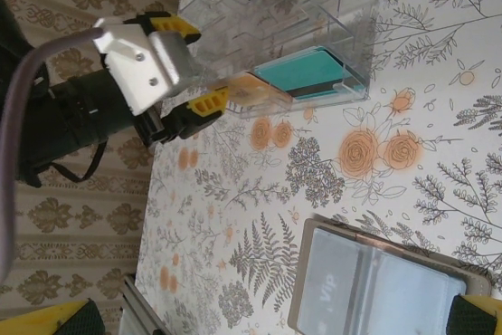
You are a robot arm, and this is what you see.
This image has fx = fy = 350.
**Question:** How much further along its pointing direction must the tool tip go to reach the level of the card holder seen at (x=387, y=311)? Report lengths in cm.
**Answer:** 11.6 cm

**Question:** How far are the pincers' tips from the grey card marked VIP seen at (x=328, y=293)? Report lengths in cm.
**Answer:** 21.4 cm

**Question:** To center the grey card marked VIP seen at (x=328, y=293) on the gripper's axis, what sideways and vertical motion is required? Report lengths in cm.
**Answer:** Right by 4.7 cm and down by 13.9 cm

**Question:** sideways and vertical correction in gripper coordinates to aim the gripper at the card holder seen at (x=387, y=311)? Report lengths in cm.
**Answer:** Right by 8.2 cm and down by 11.8 cm

